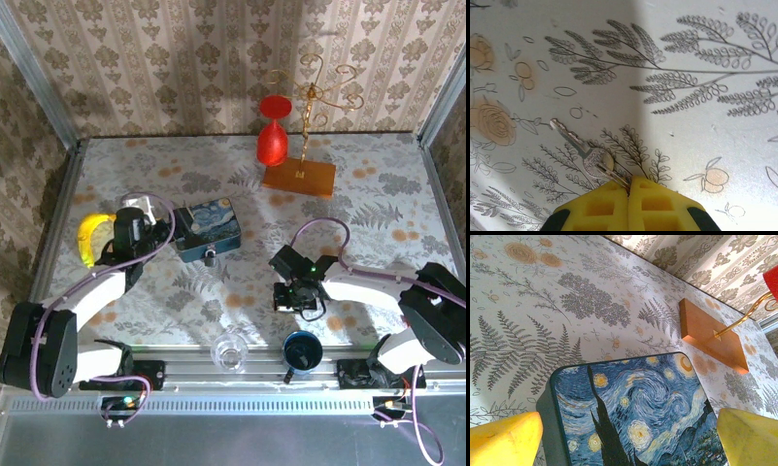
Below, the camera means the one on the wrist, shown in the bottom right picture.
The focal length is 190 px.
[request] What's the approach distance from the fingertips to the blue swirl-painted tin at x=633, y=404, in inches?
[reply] Approximately 2.3 inches.
